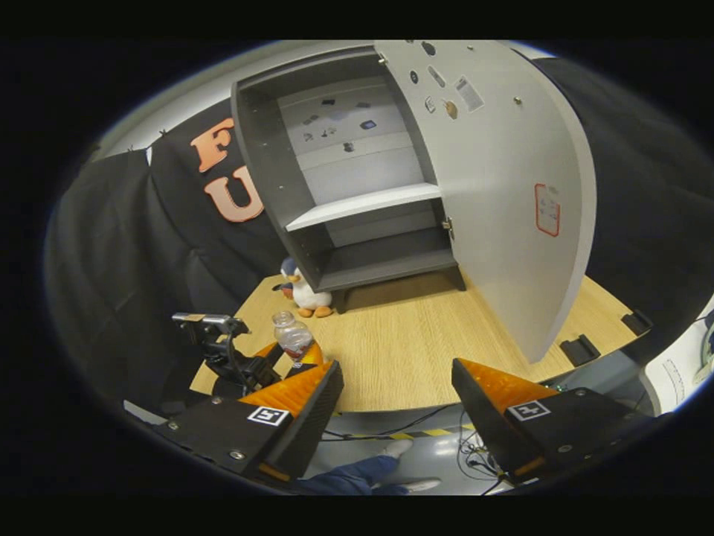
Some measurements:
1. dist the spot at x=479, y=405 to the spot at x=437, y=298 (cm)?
About 54.2cm apart.
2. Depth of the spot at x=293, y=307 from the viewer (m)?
0.820m from the camera.
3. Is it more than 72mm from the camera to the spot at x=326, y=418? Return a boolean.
True
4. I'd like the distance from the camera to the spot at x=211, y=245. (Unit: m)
Depth: 0.968m.
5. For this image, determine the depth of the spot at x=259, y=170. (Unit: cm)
Depth: 43.6cm.
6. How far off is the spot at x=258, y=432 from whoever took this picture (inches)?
Roughly 2.1in.
